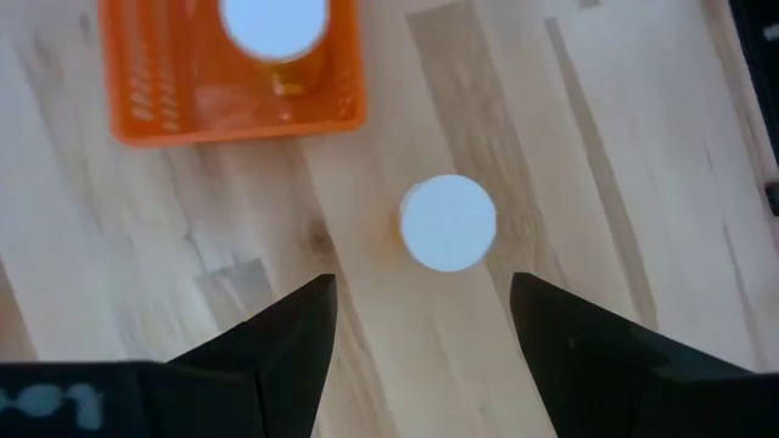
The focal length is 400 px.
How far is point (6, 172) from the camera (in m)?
0.215
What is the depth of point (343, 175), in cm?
24.1
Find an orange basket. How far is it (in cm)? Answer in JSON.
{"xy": [190, 89], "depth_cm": 22.8}
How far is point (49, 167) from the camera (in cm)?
21.8
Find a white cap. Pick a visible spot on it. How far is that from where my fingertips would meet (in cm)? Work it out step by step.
Where the fingertips would meet: at (429, 291), depth ≈ 11.0 cm
White cap: at (447, 208), depth ≈ 18.1 cm
Ahead = object depth − fingertip depth = 18.1 − 11.0 = 7.1 cm
Right of the fingertips ≈ 1.5 cm
Down from the fingertips ≈ -2.5 cm
Total distance = √(ahead² + right² + down²) = √(7.1² + 1.5² + (-2.5)²) = 7.7 cm
